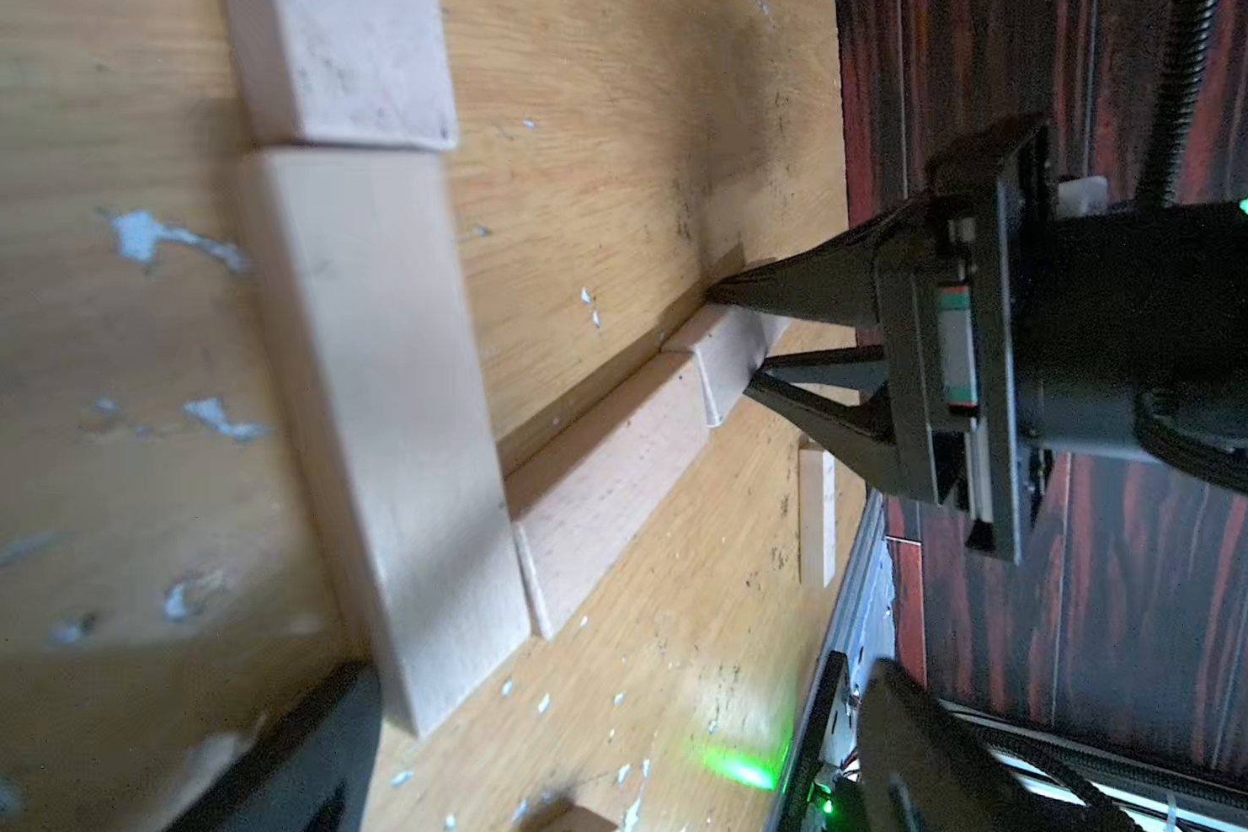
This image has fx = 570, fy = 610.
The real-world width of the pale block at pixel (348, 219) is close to three centimetres.
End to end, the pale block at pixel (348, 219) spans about nine centimetres.
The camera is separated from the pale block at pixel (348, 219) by eight centimetres.
